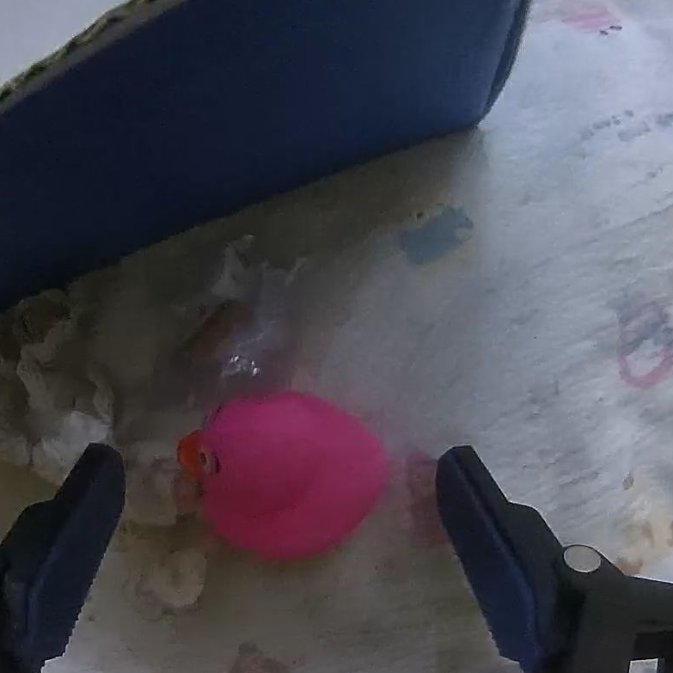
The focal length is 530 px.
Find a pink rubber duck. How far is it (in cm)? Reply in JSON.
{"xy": [287, 472], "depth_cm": 11.2}
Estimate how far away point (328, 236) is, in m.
0.148
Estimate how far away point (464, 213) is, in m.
0.135
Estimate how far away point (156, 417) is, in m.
0.163
